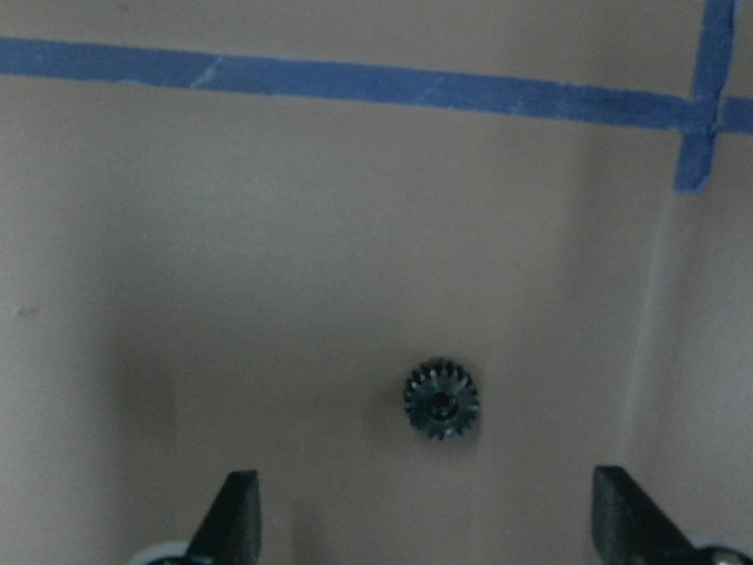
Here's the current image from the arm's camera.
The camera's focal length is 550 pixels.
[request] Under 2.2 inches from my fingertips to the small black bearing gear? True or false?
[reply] True
